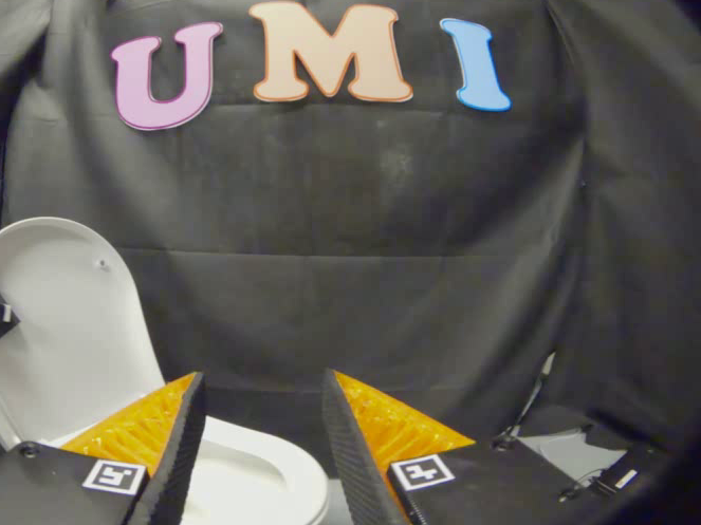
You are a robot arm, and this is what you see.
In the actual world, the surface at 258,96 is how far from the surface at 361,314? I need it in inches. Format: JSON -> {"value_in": 22.0}
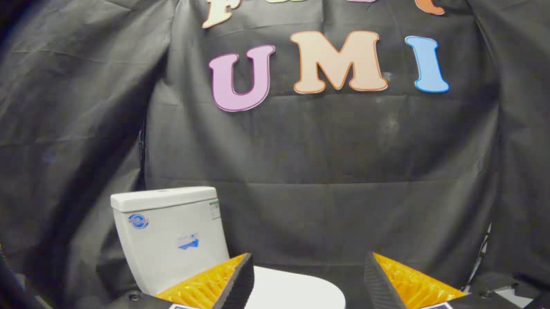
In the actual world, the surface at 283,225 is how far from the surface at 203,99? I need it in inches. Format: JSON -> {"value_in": 26.0}
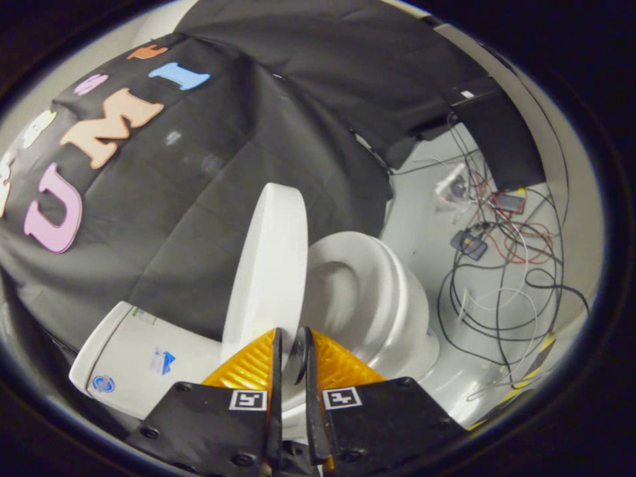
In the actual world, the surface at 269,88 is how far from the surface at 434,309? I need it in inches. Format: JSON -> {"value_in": 39.5}
